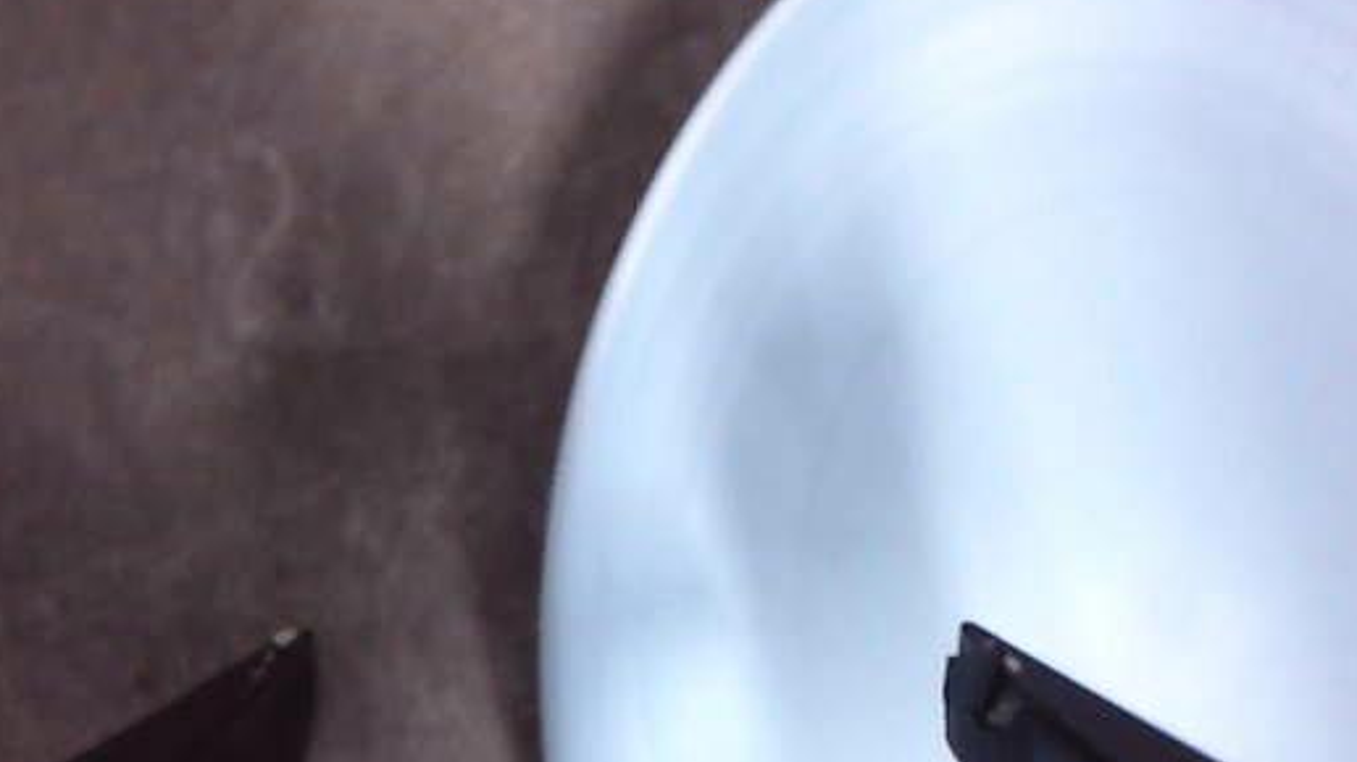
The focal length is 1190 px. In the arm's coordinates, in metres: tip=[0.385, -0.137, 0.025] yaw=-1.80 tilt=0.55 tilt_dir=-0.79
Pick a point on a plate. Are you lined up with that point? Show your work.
Plate: pixel (1029, 300)
Where the gripper would land: (600, 658)
Error right in the picture ≈ 0.062 m
Error up in the picture ≈ 0.047 m
Picture right, in the arm's axes = (cos(yaw), sin(yaw)) = (cos(-1.80), sin(-1.80)) = (-0.227, -0.974)
Picture up, in the arm's axes = (-sin(yaw), cos(yaw)) = (0.974, -0.227)
Move = error right × picture right + error up × picture up = 0.062 × (-0.227, -0.974) + 0.047 × (0.974, -0.227) = (0.032, -0.071) m
Goal = tip + move = (0.385, -0.137) + (0.032, -0.071) = (0.417, -0.208) m
Distance to move = √(0.032² + (-0.071)²) = 0.078 m
Lined up (within 0.02 m)? 0.078 ≥ 0.02, so no
